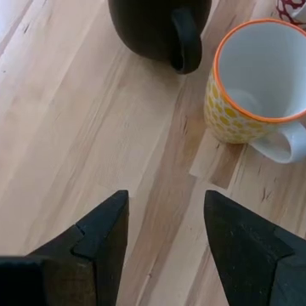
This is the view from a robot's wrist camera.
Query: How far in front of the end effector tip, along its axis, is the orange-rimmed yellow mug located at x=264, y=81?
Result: Roughly 18.3 cm.
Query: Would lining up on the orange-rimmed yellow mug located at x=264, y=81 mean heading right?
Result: Yes.
